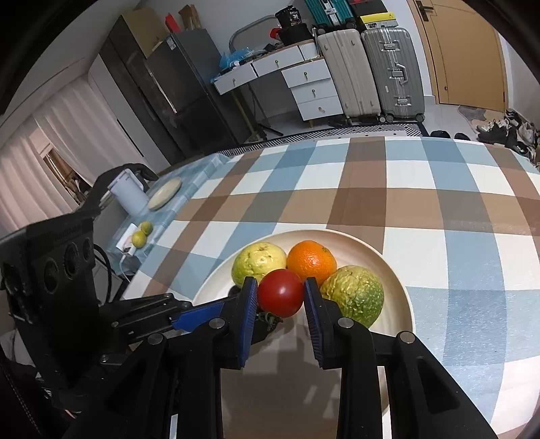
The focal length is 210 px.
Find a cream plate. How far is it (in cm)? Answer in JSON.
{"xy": [395, 280], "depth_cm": 13.7}
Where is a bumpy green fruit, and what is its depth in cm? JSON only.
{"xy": [353, 300], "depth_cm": 12.3}
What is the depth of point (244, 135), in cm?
212.4
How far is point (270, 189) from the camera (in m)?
0.337
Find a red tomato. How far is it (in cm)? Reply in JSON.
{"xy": [279, 297], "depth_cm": 11.8}
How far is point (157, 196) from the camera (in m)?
0.869
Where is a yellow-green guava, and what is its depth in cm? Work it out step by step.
Pixel: (258, 261)
Edge pixels: (231, 276), (281, 248)
Span in pixels = sqrt((281 - 231)^2 + (276 - 248)^2) = 57 px
True span ≈ 5.2 cm
Depth = focal length * true span / span in pixels = 210 * 5.2 / 57 = 19.2 cm
